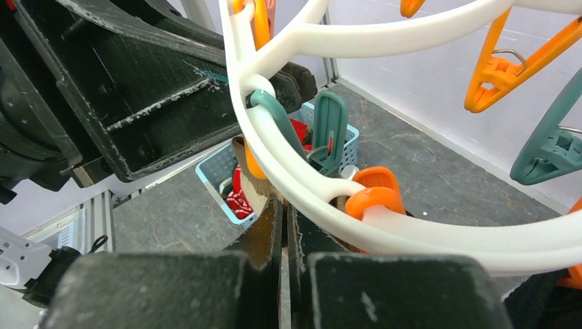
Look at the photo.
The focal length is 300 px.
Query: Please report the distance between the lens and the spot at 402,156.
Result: about 620 mm
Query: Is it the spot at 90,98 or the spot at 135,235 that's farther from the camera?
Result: the spot at 135,235
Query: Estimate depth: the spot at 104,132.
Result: about 120 mm
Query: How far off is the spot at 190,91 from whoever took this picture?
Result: about 116 mm
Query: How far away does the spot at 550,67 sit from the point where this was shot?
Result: about 402 mm
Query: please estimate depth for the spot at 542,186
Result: about 489 mm
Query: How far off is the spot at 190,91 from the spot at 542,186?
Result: about 592 mm
